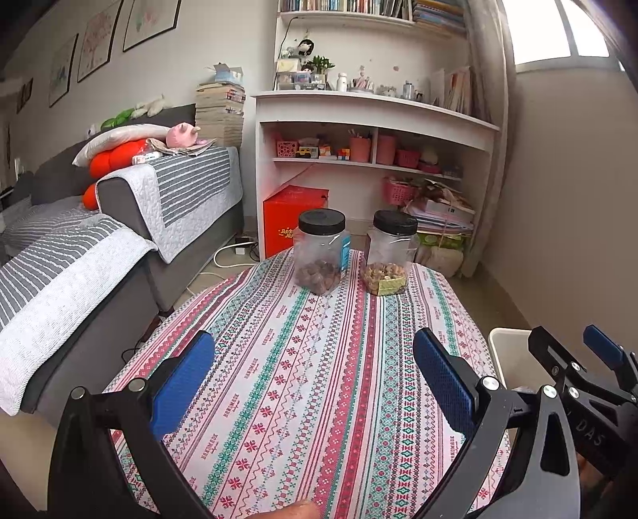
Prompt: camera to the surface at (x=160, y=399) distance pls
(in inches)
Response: Maybe 2.4 inches.

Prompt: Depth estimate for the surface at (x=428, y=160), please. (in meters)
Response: About 1.044 meters from the camera.

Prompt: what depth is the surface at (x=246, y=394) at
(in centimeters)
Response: 31.2 centimeters.

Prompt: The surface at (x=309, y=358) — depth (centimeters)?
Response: Maybe 38.0 centimeters.

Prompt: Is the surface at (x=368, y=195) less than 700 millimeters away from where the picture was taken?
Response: No.

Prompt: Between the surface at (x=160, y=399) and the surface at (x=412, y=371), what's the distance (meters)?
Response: Looks like 0.385 meters.

